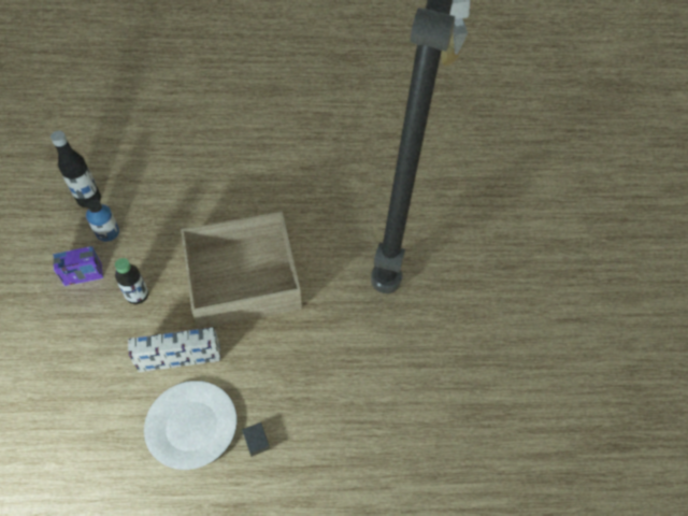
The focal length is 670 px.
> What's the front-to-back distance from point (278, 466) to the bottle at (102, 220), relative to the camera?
21cm
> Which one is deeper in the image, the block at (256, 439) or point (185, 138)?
point (185, 138)
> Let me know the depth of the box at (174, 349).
141cm
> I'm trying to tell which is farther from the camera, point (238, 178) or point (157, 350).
point (238, 178)
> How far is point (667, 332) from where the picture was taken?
155cm
